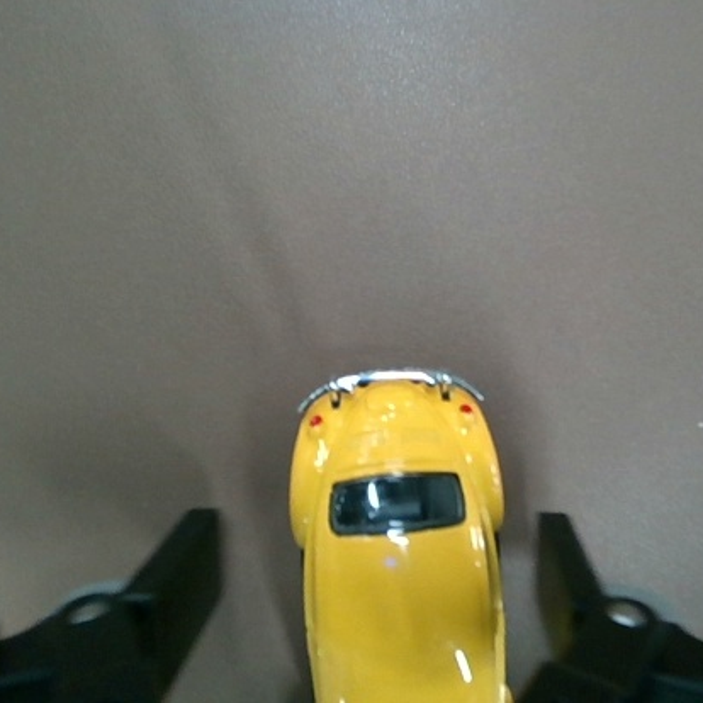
How far from the tips of my gripper is the car near (398, 568)?
Answer: 0.04 metres
